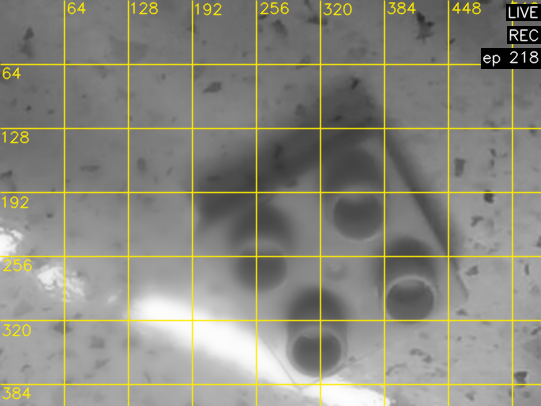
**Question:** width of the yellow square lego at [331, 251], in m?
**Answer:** Roughly 0.031 metres

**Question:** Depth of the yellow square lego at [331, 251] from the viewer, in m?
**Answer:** Roughly 0.120 metres

